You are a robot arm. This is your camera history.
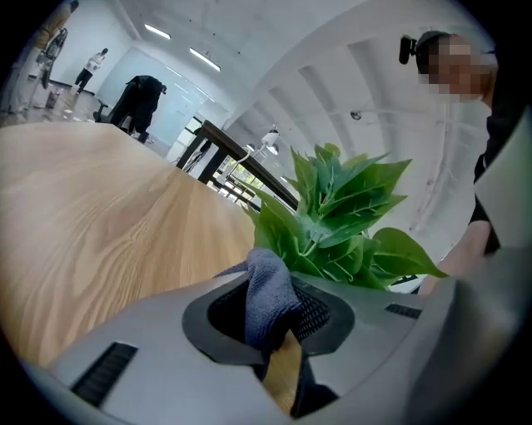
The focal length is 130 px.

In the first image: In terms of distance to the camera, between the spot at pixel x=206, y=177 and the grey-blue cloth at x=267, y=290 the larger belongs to the spot at pixel x=206, y=177.
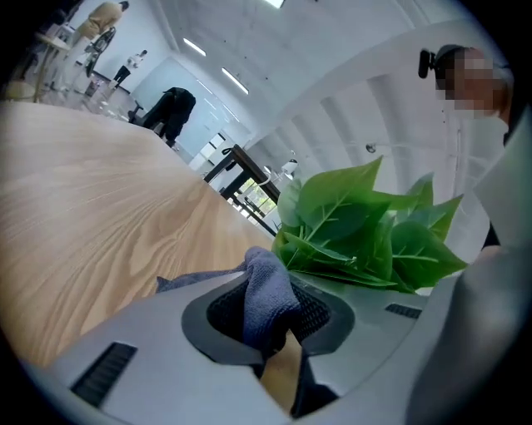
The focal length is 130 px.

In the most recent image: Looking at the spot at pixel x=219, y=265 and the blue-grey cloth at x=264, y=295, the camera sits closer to the blue-grey cloth at x=264, y=295.
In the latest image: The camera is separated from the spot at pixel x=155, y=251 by 0.133 m.
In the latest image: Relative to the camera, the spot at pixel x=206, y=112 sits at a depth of 3.494 m.
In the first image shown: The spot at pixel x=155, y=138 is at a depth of 2.959 m.
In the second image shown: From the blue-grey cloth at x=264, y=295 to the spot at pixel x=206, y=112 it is 5.379 m.
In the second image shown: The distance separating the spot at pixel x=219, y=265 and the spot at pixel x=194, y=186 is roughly 0.319 m.
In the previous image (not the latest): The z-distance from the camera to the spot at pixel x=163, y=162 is 0.400 m.
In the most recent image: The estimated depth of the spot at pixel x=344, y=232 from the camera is 0.104 m.
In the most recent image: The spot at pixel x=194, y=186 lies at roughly 0.415 m from the camera.
